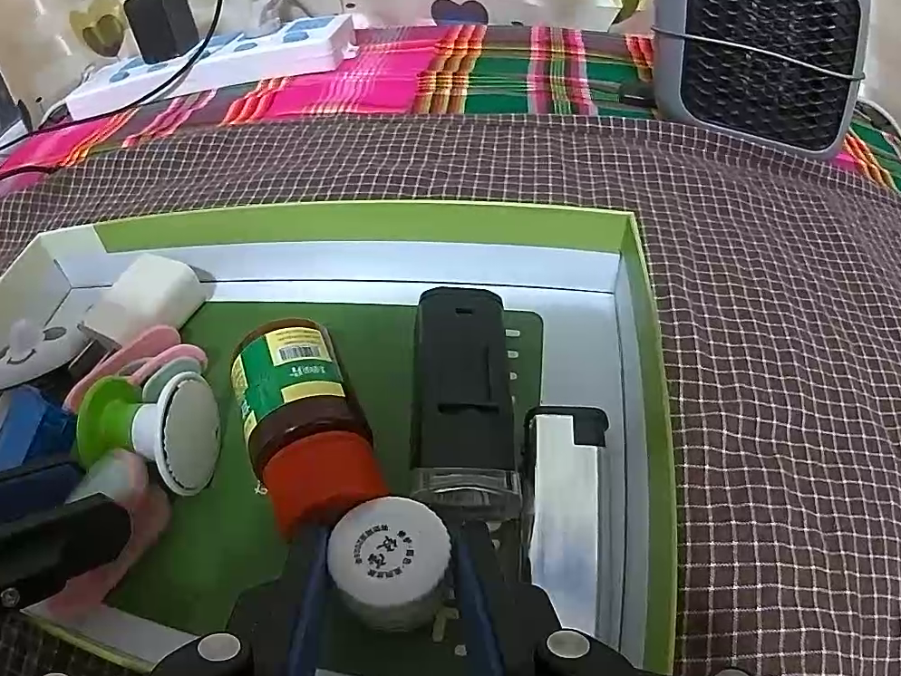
- Pushing the red cap at (322, 477) in a straight line until it touches the grey fan heater at (760, 14): which way does the red cap at (322, 477) travel in the camera's view, left or right?
Options: left | right
- right
- In image coordinates where x increases rightward, what sign, positive or negative, does the horizontal displacement from the red cap at (322, 477) to the grey fan heater at (760, 14) have?
Options: positive | negative
- positive
- In top-left-origin pixel coordinates, would checking whether the y of the red cap at (322, 477) exceeds the y of the grey fan heater at (760, 14) return true?
Options: no | yes
- yes
- Would a camera move just long enough to touch the white power strip at (311, 43) be too short to touch the red cap at (322, 477)?
Options: no | yes
- no
- If the screen darkens row by row starting at the top, which of the white power strip at (311, 43) or the red cap at (322, 477) goes dark first?
Options: the red cap | the white power strip
- the white power strip
